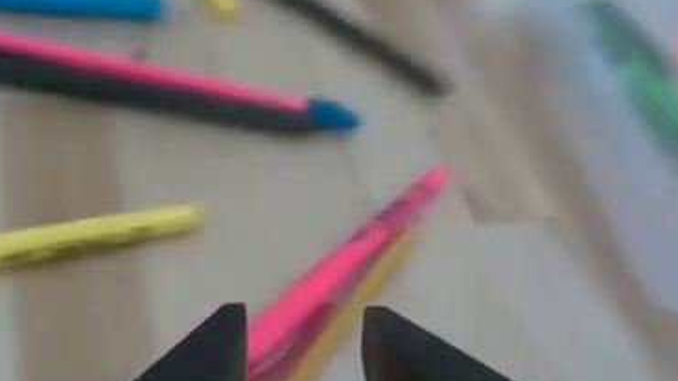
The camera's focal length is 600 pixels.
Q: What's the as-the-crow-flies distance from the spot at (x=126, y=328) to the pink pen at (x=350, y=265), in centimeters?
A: ~8.2 centimeters.
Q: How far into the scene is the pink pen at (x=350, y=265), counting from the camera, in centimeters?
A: ~21.5 centimeters.
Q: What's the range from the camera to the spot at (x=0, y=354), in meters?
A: ~0.153 meters.
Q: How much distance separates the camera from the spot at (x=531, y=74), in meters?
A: ~0.338 meters.
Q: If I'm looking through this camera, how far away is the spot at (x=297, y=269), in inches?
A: ~8.2 inches.
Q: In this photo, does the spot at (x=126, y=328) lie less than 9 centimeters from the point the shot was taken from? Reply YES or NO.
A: NO.
